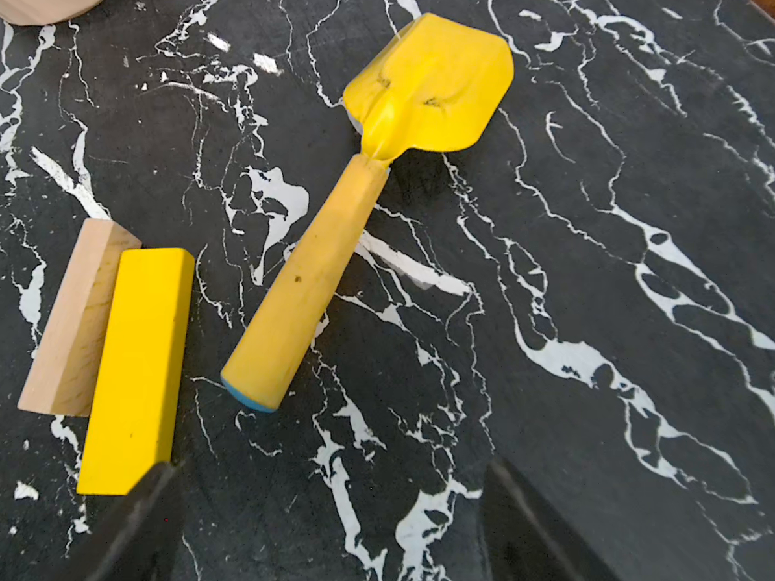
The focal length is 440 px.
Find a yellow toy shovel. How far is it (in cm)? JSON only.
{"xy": [426, 93], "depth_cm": 18.9}
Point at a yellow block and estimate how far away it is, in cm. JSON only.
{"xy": [128, 445], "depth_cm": 16.5}
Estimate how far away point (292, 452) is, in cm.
17.2
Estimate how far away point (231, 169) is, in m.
0.222
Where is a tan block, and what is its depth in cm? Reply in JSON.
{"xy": [59, 391], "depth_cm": 16.9}
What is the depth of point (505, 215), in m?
0.195
